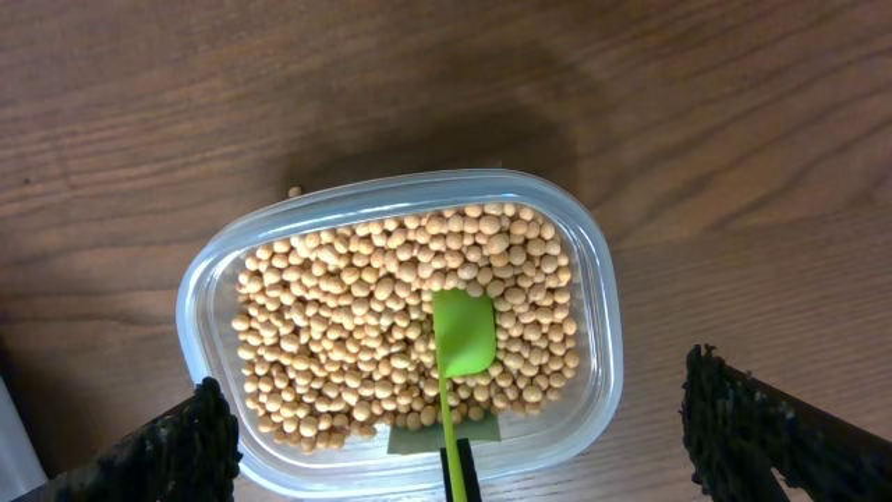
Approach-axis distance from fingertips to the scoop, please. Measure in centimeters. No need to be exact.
8
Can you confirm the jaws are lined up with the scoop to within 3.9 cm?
yes
